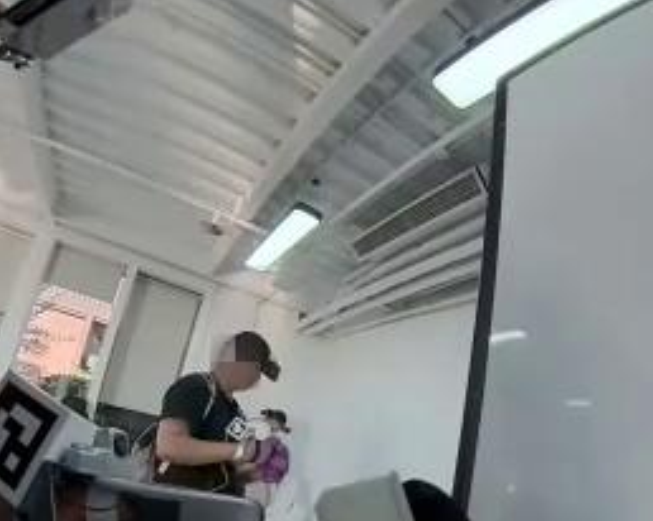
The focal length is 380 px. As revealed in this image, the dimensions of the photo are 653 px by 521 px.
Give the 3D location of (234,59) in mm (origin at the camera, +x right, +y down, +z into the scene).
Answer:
(-482, -1033, 1986)

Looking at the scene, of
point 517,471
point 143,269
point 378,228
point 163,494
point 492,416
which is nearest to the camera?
point 163,494

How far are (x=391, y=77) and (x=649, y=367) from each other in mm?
1869

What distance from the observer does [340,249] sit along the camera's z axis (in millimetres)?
3347

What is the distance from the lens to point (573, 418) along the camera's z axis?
224 mm

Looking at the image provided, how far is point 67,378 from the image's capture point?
3488 millimetres

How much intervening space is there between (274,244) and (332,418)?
1.929 meters

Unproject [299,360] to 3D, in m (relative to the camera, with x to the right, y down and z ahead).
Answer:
(-0.342, 1.187, 4.556)

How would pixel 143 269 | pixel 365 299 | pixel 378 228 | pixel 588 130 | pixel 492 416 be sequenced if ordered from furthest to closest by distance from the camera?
pixel 143 269, pixel 365 299, pixel 378 228, pixel 588 130, pixel 492 416

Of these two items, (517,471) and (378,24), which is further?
(378,24)

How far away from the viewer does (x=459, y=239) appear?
2.329 m

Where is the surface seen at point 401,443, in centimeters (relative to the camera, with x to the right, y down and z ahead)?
(55.5, 140.3, 267.0)

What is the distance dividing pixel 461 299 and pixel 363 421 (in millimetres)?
1437

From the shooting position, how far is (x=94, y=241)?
155.22 inches

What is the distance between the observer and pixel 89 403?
348.6cm

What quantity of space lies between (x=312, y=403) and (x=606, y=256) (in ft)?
13.983

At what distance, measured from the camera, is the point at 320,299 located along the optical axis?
4.262m

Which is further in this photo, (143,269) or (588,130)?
(143,269)

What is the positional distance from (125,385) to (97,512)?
426.3cm

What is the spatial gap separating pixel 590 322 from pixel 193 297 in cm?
453.0

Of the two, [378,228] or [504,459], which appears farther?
[378,228]

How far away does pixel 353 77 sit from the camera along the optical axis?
1.677 metres

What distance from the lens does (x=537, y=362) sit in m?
0.274
